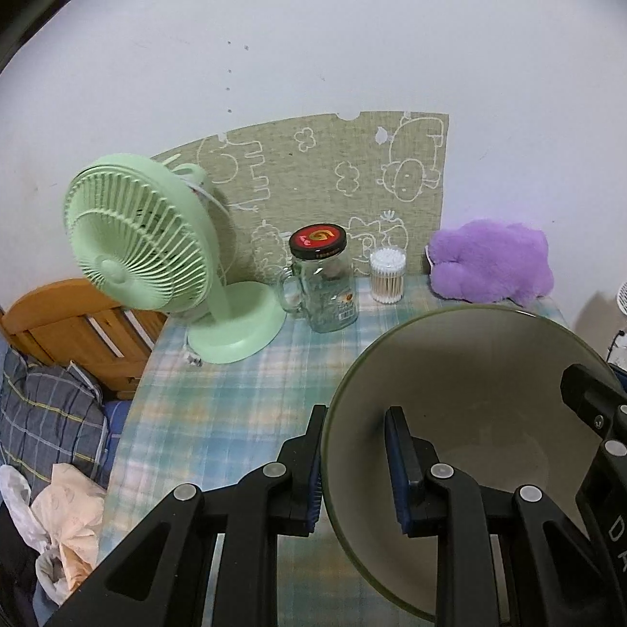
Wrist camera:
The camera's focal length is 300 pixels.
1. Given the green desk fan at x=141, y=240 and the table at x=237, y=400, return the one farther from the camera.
the table
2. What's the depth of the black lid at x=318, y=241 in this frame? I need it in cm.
~33.6 centimeters
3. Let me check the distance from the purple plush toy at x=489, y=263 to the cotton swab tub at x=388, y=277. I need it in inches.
~6.1 inches
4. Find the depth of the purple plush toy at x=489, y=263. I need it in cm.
~39.9 centimeters
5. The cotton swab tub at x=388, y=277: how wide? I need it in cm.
~5.1 centimeters
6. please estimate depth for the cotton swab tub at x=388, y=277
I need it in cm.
~41.8 centimeters
